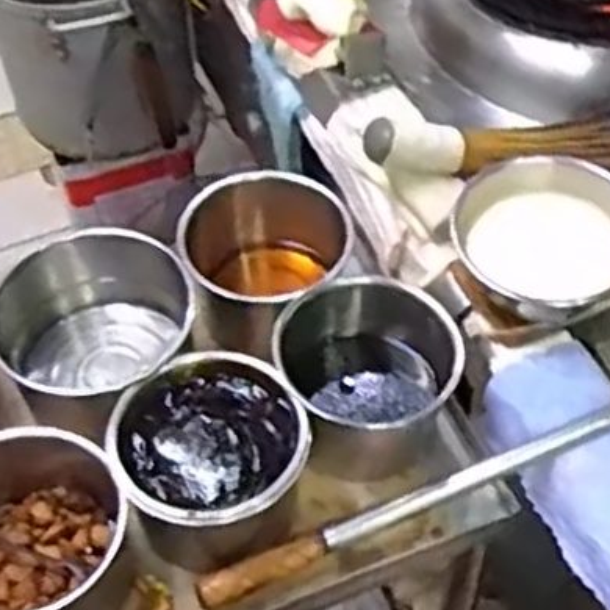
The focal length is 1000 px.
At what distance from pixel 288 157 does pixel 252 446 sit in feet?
1.727

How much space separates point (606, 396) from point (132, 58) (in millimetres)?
1008

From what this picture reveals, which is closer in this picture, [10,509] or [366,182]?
[10,509]

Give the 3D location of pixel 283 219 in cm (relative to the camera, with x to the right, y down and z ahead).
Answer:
(-2.0, -8.3, 100.9)

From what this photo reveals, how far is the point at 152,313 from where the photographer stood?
3.181 ft

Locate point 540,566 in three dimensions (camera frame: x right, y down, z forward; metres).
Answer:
(0.367, 0.409, 1.517)

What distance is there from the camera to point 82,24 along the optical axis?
1.515m

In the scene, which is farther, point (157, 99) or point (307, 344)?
point (157, 99)

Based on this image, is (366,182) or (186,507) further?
(366,182)

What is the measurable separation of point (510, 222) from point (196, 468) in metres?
0.368

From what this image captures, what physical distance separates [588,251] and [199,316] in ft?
1.179

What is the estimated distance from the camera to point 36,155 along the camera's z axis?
233.9 centimetres

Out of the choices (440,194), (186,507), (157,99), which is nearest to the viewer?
(186,507)

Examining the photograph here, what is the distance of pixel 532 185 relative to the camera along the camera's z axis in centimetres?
91.5

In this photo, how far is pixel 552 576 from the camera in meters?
1.507

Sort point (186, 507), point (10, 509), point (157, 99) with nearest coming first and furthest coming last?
point (186, 507)
point (10, 509)
point (157, 99)

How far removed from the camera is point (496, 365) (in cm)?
89.8

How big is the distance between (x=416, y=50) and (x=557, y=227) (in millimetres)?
508

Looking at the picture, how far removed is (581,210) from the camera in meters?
0.910

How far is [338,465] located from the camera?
0.869 m

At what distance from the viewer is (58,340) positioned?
955 millimetres

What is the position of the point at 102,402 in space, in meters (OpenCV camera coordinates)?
(-0.161, 0.079, 0.812)

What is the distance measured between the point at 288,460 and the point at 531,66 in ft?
2.397
